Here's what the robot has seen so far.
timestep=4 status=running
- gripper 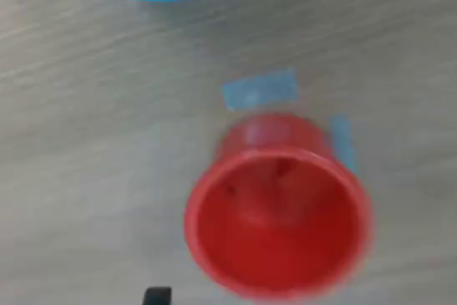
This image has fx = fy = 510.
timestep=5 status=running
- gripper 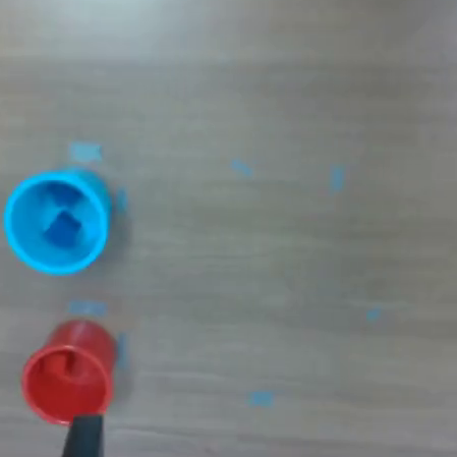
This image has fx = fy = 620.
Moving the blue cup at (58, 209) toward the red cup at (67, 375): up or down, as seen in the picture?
Down

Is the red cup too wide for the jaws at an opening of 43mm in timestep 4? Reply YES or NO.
YES

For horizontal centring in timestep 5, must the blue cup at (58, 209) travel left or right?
Right

